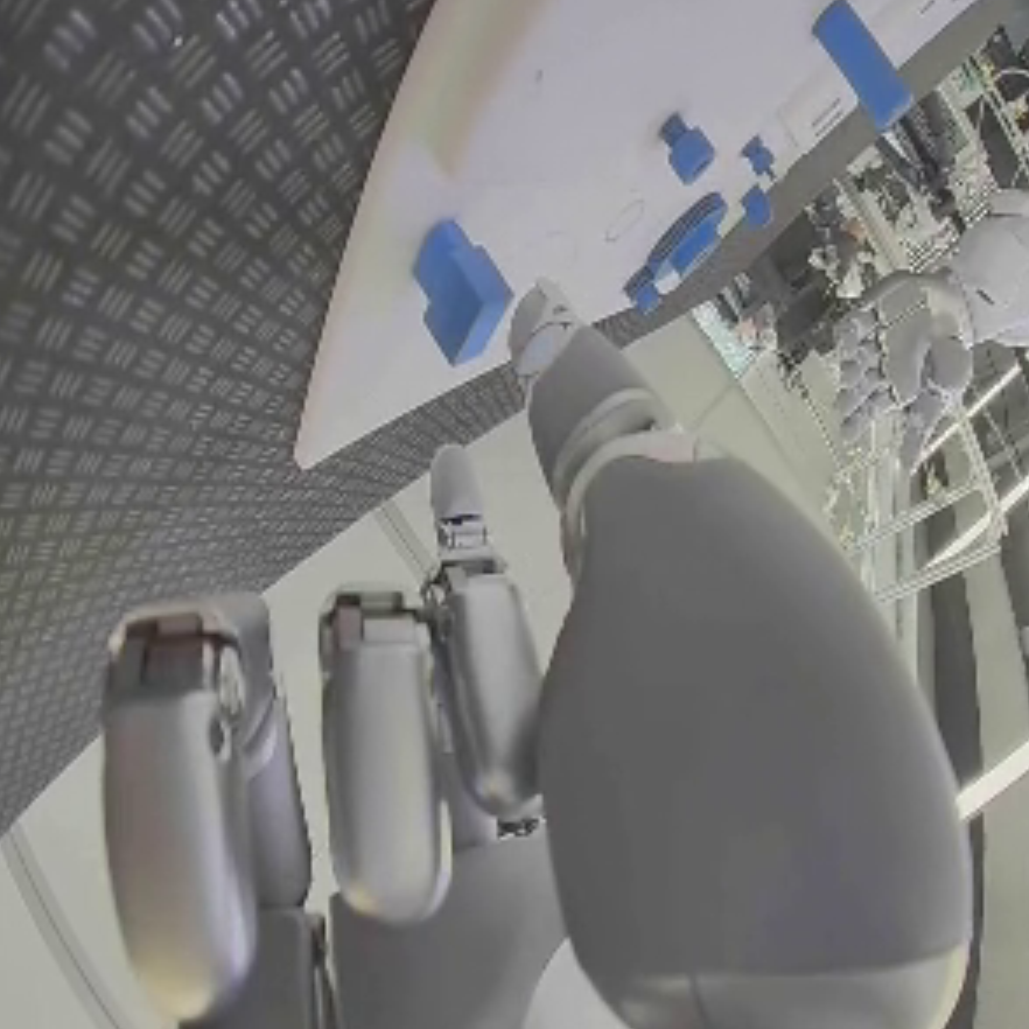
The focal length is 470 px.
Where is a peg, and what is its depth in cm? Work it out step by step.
Location: (456, 278)
Opposite edges: (424, 309), (496, 266)
Size in pixels = sqrt((496 - 424)^2 + (309 - 266)^2) = 84 px
Physical size ≈ 2.2 cm
Distance from the camera = focal length * physical size / size in pixels = 470 * 2.2 / 84 = 12.3 cm
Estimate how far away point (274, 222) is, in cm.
8.0
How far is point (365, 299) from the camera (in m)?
0.119
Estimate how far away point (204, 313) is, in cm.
8.3
